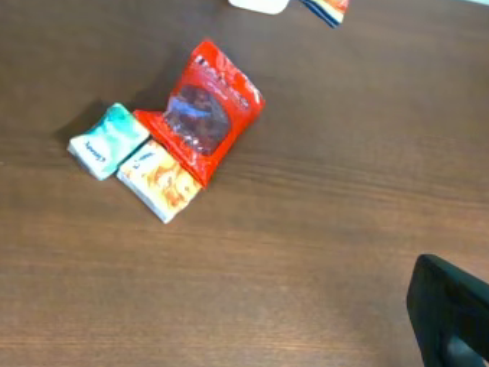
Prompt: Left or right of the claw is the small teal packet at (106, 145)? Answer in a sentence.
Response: Relative to my fingers, the small teal packet at (106, 145) is on my left.

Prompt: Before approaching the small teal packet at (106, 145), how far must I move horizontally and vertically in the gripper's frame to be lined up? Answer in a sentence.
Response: The in-plane displacement from the gripper axis to the small teal packet at (106, 145) amounts to 0.081m to the left and 0.167m down.

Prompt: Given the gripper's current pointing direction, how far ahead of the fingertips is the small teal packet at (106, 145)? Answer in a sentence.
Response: Along the tool axis, the small teal packet at (106, 145) sits beyond the tool tip by 0.354m.

